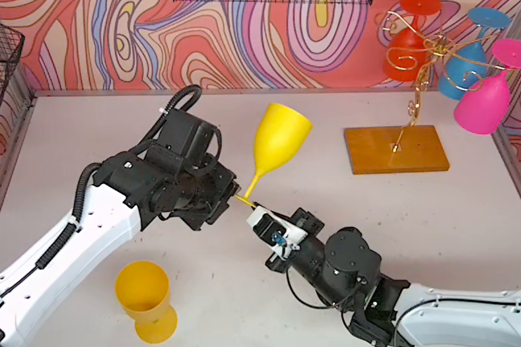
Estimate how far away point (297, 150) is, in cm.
80.3
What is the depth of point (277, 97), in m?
1.27
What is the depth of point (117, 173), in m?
0.55
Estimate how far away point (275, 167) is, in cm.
80.1
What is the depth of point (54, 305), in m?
0.47
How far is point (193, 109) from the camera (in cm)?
69.7
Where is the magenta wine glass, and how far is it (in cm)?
(473, 113), 93.5 cm
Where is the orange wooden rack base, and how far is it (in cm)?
(400, 148), 110.6 cm
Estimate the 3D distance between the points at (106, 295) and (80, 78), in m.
0.68
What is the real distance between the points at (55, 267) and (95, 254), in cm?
4.8
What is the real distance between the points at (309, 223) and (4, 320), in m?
0.42
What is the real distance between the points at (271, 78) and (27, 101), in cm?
63.6
